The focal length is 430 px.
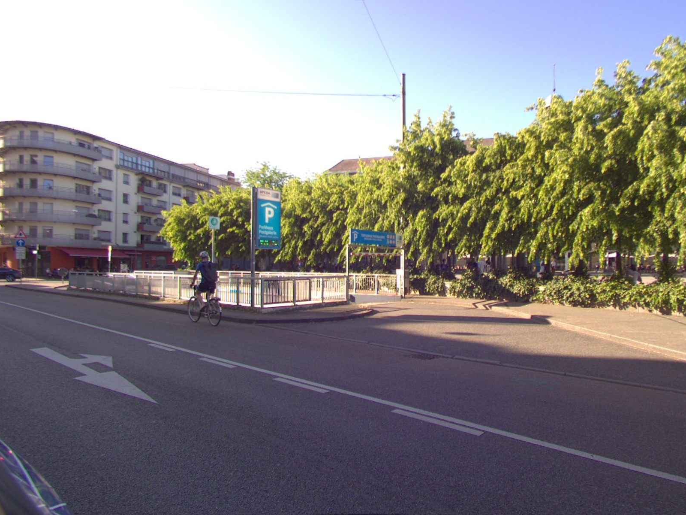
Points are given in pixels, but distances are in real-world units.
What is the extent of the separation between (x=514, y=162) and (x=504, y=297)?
201 inches

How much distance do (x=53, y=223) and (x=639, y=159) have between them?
5970 cm

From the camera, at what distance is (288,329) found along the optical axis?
439 inches

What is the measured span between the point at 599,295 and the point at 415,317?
6049 millimetres

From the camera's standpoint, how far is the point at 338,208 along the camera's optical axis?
27358 millimetres

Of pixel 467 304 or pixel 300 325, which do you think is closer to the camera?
pixel 300 325

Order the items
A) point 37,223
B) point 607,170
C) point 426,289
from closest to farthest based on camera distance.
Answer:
point 607,170
point 426,289
point 37,223

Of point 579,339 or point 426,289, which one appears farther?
point 426,289

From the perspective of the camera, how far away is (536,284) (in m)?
15.6

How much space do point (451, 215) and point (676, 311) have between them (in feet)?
27.3

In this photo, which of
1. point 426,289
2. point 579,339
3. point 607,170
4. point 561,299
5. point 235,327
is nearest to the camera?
point 579,339

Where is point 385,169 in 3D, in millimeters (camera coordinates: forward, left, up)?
(22421, -2265, 4508)

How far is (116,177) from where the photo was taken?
204 ft

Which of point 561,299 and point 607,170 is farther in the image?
point 561,299

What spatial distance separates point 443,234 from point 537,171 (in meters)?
4.61

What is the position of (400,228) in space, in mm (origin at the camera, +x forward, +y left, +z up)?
(20852, -2854, 1388)

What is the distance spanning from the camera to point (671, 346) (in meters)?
7.52

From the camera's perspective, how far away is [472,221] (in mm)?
16529

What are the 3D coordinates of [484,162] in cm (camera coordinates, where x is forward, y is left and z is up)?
(1733, -582, 380)

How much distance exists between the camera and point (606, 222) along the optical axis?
12302 mm

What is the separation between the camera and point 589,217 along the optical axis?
1244 centimetres

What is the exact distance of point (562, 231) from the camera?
46.4ft

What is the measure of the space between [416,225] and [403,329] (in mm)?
8042
